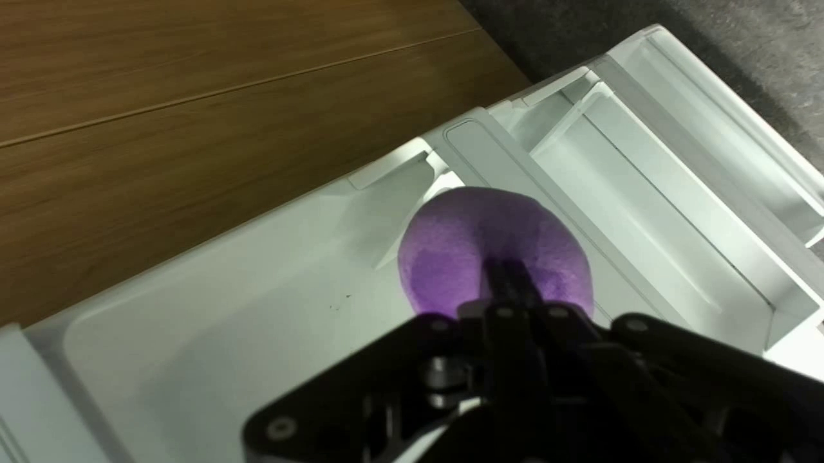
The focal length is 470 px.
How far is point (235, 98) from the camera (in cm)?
70.4
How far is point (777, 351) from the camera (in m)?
0.523
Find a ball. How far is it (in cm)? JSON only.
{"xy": [441, 271], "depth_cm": 17.2}
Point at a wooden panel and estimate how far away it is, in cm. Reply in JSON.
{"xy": [224, 128], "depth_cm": 66.5}
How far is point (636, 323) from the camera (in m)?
0.120
